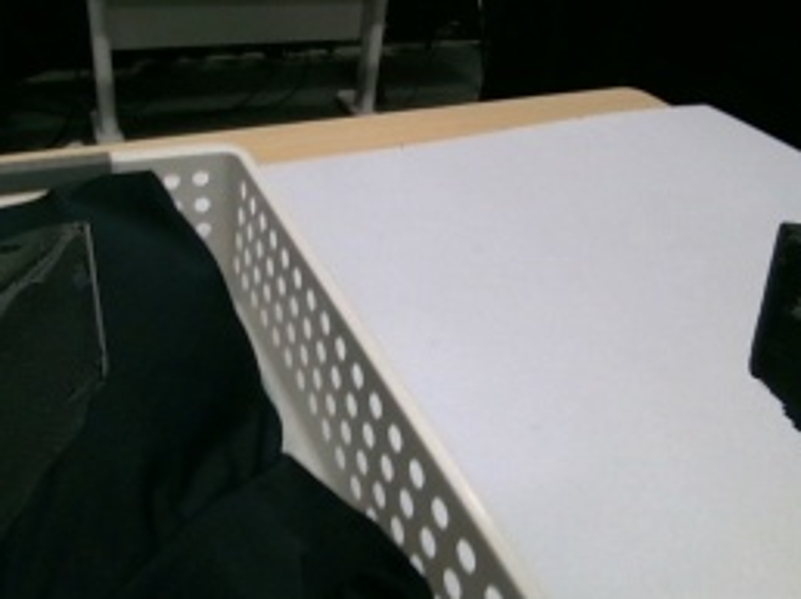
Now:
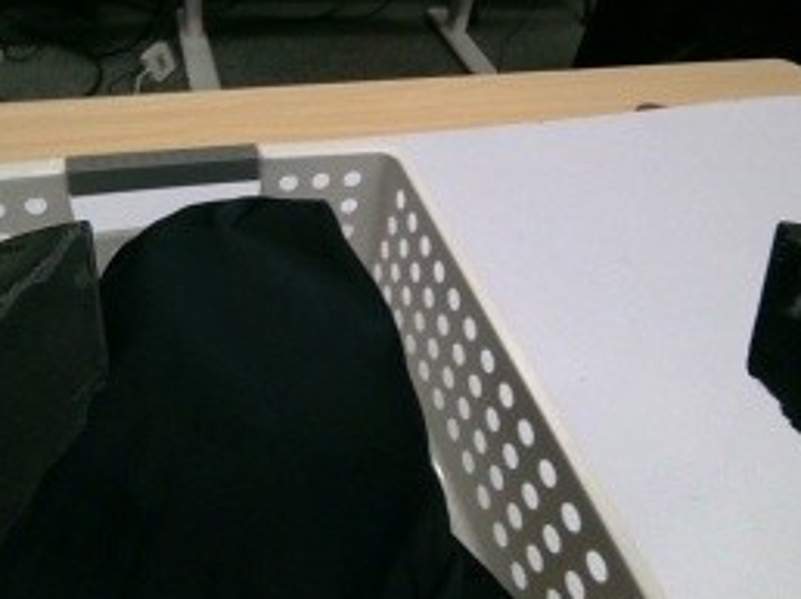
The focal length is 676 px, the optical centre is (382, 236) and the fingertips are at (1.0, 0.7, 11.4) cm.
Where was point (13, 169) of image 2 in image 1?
out of view
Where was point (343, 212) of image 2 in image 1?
[197, 211]
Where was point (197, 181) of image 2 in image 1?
[53, 186]
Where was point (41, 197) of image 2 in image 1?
out of view
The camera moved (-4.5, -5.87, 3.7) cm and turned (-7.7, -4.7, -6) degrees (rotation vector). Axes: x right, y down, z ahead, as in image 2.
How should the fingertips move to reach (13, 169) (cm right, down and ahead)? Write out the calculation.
Same point in image 1: out of view, so can't triangulate
Depth by eye ≈ 26.4 cm
Right of the camera = (x − centre x) × depth / focal length = (13 − 382) × 26.4 / 676 = -14.4 cm
Down from the camera = (y − centre y) × depth / focal length = (169 − 236) × 26.4 / 676 = -2.6 cm
Offset = (right, down, depth) − fingertips = (-14.4, -2.6, 26.4) − (1.0, 0.7, 11.4) = (-15.4, -3.3, 15.0) cm
Would closing now pinch that exact spot? no
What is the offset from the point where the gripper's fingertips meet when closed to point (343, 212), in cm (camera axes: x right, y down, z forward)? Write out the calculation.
Same point in image 1: (197, 211)
Lens distortion: small
With the camera's turn undone = (197, 211) rotated by (7.7, 4.7, 6) degrees = (261, 104)
Shift in y = 104 − 212 = -108 px
Pixels from centre = 104 − 236 = -132 px
Depth = (focal length × move down − pixels from centre × move ahead) / shift = (676 × (-5.87) − (-132) × 3.7) / (-108) = (-3968.12 − (-488.4)) / (-108) = -3479.72 / (-108) = 32.2 cm
Right of the camera = (x − centre x) × depth / focal length = (343 − 382) × 32.2 / 676 = -1.9 cm
Down from the camera = (y − centre y) × depth / focal length = (212 − 236) × 32.2 / 676 = -1.1 cm
Offset = (right, down, depth) − fingertips = (-1.9, -1.1, 32.2) − (1.0, 0.7, 11.4) = (-2.9, -1.8, 20.8) cm
Would closing now pinch that exact spot? no
